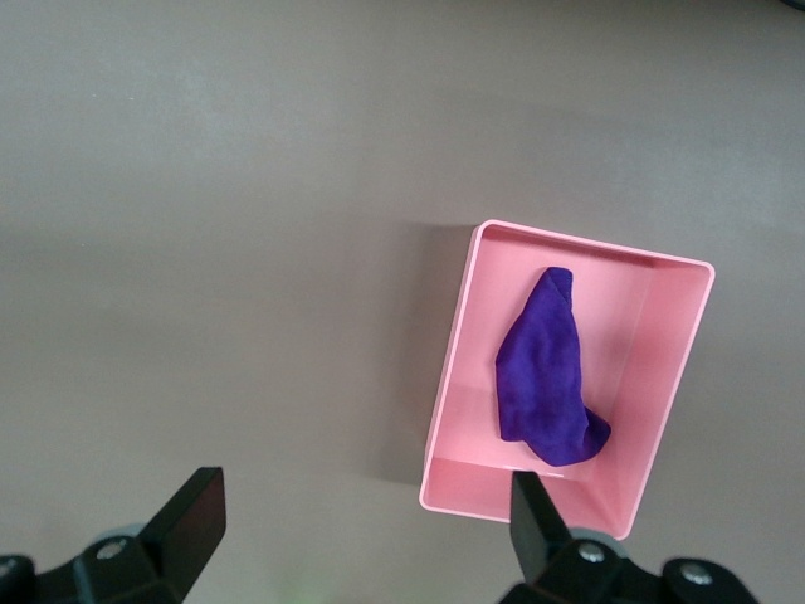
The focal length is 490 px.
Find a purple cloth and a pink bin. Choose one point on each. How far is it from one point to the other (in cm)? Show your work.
Purple cloth: at (544, 412), depth ~ 58.3 cm
Pink bin: at (638, 301), depth ~ 58.5 cm
Gap in the image plane ~ 17.6 cm
Depth gap = 58.5 - 58.3 = 0.2 cm
Straight-line distance = sqrt(gap in the image plane**2 + depth gap**2) = sqrt(17.6**2 + 0.2**2) = 17.6 cm
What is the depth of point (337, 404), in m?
0.615
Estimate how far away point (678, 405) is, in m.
0.615
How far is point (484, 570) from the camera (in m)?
0.667
